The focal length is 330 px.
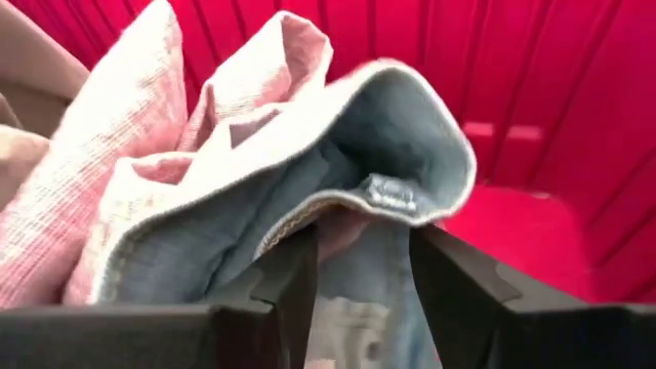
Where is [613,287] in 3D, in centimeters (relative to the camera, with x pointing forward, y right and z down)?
(19.1, 16.7, 6.0)

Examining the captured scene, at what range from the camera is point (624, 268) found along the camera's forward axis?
0.184 m

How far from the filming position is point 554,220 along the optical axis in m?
0.231

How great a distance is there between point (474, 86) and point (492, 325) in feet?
0.594

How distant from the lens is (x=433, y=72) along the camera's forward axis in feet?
0.689

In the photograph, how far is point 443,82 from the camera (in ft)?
0.696

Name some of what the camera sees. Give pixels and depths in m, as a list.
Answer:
- blue garment [399,133]: 0.098 m

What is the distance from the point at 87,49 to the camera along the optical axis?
0.965ft

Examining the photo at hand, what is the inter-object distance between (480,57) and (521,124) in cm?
5.4

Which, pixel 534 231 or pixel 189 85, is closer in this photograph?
pixel 534 231

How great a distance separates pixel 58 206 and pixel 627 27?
24.0 centimetres

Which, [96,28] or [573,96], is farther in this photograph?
[96,28]

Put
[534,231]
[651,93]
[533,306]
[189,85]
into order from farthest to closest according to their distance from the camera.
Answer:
1. [189,85]
2. [534,231]
3. [651,93]
4. [533,306]

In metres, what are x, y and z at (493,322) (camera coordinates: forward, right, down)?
(0.061, 0.031, 0.026)

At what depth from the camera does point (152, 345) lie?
3.5 centimetres

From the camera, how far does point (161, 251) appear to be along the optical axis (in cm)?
8.2

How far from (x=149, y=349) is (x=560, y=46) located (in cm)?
22.2

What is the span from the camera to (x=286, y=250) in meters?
0.082
